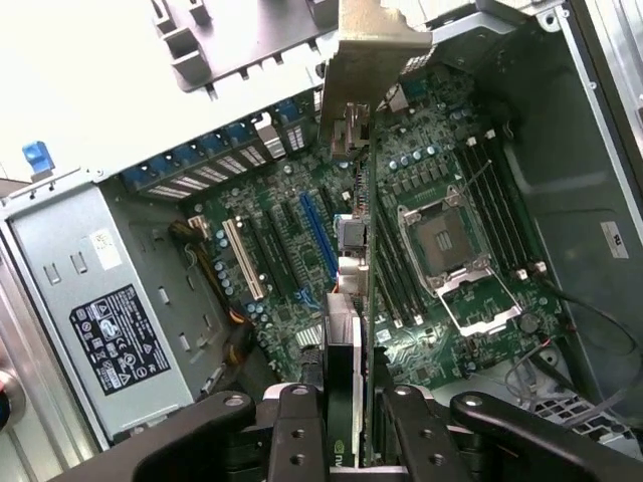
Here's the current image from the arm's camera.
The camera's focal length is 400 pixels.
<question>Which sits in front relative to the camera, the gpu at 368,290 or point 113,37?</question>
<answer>The gpu at 368,290.</answer>
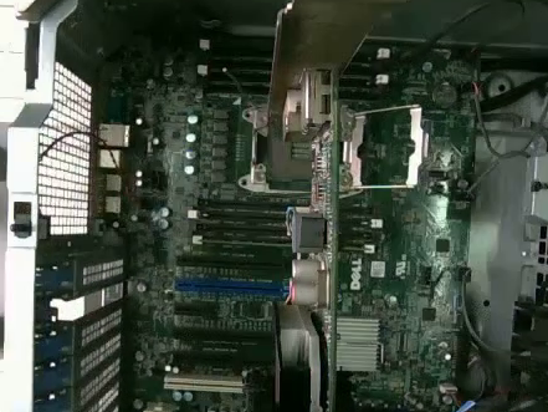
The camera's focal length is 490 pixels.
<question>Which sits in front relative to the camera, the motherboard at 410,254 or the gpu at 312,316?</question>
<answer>The gpu.</answer>
